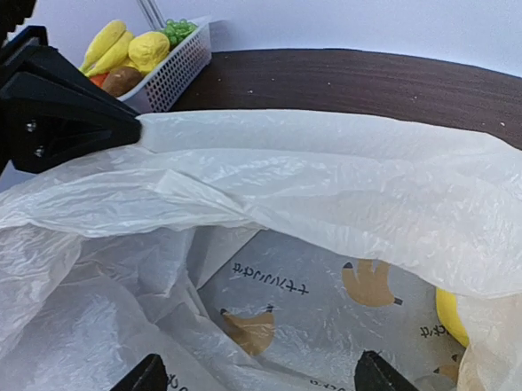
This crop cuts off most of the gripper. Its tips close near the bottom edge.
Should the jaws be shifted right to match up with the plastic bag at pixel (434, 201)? Yes.
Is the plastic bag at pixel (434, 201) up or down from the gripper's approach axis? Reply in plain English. For pointing at the plastic bag at pixel (434, 201), the required vertical shift in the gripper's frame is up.
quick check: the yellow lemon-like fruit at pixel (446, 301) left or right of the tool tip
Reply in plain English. The yellow lemon-like fruit at pixel (446, 301) lies to the gripper's right.
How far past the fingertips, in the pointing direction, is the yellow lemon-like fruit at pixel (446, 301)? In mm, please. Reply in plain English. The yellow lemon-like fruit at pixel (446, 301) lies ahead of the gripper tips, along the gripper axis, by 88 mm.
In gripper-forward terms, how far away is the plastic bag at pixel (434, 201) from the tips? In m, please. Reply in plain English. In the gripper's forward direction, the gap from the tips to the plastic bag at pixel (434, 201) measures 0.037 m.
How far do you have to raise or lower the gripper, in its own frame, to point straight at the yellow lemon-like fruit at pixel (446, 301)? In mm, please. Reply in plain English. The up/down move of the end effector in its own frame that lines it up with the yellow lemon-like fruit at pixel (446, 301) is 55 mm down.
